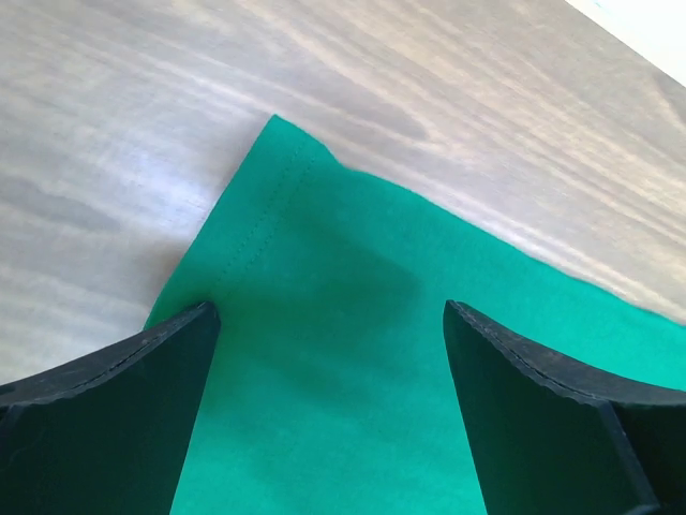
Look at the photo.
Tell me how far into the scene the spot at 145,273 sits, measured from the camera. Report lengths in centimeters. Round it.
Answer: 15 cm.
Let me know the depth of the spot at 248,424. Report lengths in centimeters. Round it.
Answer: 16 cm.
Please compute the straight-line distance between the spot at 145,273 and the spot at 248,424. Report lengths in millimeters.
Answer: 70 mm.
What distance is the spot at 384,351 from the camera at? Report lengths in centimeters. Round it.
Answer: 17 cm.
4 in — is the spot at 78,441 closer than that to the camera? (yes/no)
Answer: Yes.
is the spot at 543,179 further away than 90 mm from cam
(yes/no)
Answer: Yes.
